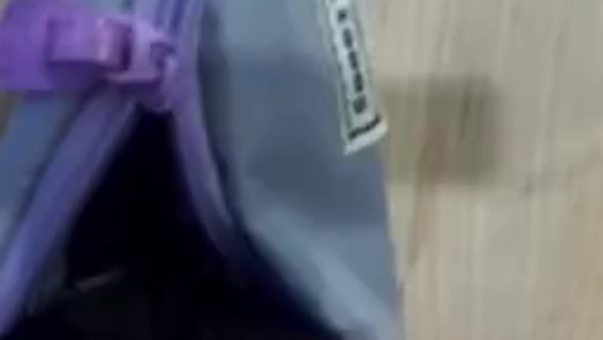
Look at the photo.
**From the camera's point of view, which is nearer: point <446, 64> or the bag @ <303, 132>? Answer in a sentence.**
It's the bag @ <303, 132>.

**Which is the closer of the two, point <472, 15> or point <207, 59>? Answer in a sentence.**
The nearer one is point <207, 59>.

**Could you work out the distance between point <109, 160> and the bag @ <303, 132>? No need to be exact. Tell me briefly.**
About 4 cm.

